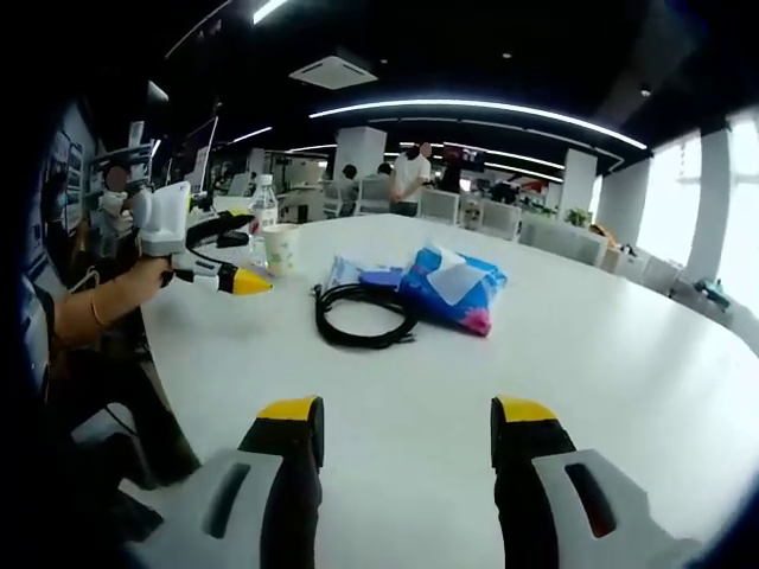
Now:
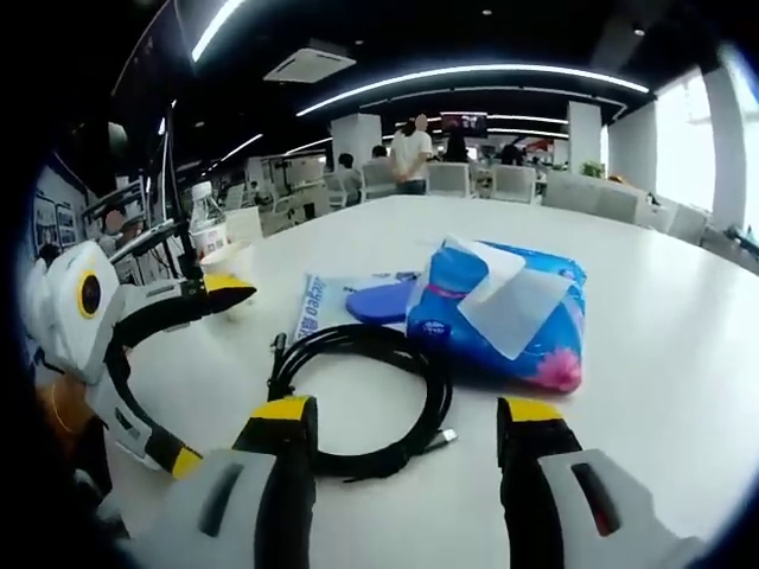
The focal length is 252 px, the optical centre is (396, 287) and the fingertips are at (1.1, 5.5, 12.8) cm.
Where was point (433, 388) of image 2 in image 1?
[408, 319]
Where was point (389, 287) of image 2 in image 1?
[386, 273]
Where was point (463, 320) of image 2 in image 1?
[428, 284]
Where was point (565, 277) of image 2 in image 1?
[486, 272]
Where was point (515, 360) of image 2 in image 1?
[453, 307]
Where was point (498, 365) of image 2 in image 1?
[444, 309]
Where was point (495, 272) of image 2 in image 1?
[448, 262]
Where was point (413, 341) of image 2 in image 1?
[401, 293]
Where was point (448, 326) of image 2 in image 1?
[420, 286]
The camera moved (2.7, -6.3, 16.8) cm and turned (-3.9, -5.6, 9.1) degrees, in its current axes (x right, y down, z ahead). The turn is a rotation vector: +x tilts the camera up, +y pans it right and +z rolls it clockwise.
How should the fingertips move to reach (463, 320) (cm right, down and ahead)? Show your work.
Same point in image 1: (428, 284)
Lens distortion: small
Corrected for the turn = (428, 284) rotated by (3.9, 5.6, -9.1) degrees = (451, 260)
Shift in y = 260 − 320 = -60 px
Pixels from centre = 260 − 287 = -27 px
Depth = (focal length × move down − pixels from centre × move ahead) / shift = (252 × (-6.3) − (-27) × 16.8) / (-60) = (-1587.6 − (-453.6)) / (-60) = -1134 / (-60) = 18.9 cm
Right of the camera ≈ 5.2 cm
Down from the camera ≈ 2.6 cm
Offset = (right, down, depth) − fingertips = (5.2, 2.6, 18.9) − (1.1, 5.5, 12.8) = (4.1, -2.9, 6.1) cm
Between the fingers? no
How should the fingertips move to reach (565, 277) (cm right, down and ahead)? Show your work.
Same point in image 1: (486, 272)
Lens distortion: too large to triangulate
Depth by eye ≈ 16.7 cm
Right of the camera ≈ 13.3 cm
Down from the camera ≈ -0.8 cm
Offset = (right, down, depth) − fingertips = (13.3, -0.8, 16.7) − (1.1, 5.5, 12.8) = (12.2, -6.3, 3.9) cm
Between the fingers? no
